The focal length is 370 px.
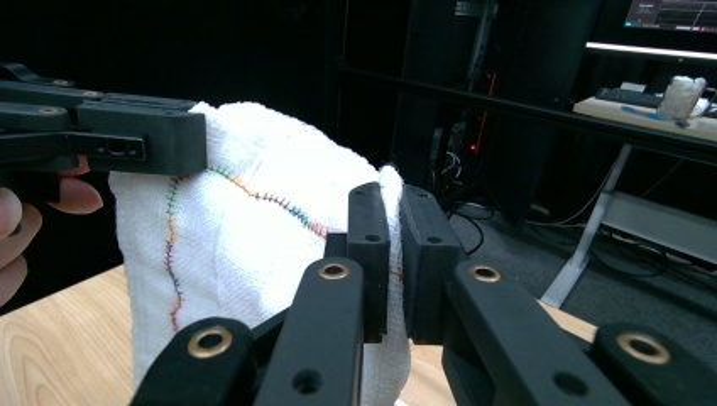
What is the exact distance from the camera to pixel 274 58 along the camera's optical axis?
52.48 inches

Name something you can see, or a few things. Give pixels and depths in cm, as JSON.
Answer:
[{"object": "white towel", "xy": [246, 254], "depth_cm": 11.5}, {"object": "wooden table", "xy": [58, 347], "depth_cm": 39.4}]

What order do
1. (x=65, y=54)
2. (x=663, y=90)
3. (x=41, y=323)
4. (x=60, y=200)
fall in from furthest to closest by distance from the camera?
(x=663, y=90), (x=65, y=54), (x=41, y=323), (x=60, y=200)

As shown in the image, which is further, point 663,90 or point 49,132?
point 663,90

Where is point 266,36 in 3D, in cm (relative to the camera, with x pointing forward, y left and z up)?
(127.6, 31.9, 57.9)

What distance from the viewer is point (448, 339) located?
7.8 cm

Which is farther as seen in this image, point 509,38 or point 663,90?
point 509,38

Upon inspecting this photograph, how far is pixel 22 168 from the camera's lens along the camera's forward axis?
4.69 inches

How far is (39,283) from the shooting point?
1.005 m

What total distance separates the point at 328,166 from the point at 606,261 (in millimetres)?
1941

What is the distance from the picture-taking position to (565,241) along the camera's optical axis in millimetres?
1800

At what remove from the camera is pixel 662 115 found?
97.5 centimetres

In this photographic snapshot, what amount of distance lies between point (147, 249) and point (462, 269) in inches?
5.16

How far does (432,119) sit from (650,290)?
1.145 meters

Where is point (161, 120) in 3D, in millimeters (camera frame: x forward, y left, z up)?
(126, 68, 28)

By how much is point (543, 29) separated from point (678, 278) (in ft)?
3.996

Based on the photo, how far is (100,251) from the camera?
1.089m

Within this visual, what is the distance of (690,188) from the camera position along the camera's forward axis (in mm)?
1483
